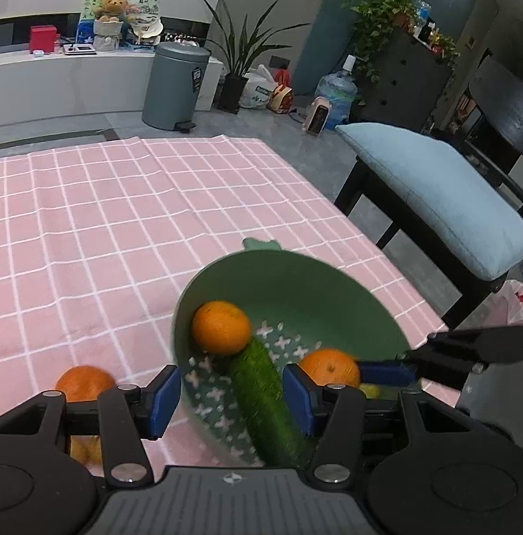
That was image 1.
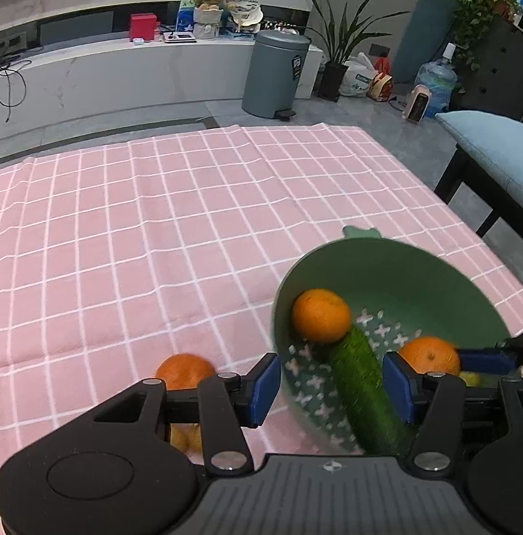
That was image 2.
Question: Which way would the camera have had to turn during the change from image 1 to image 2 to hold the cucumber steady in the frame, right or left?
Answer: Right.

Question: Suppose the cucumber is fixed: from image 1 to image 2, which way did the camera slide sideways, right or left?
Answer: Left.

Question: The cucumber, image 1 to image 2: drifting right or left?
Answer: Right.

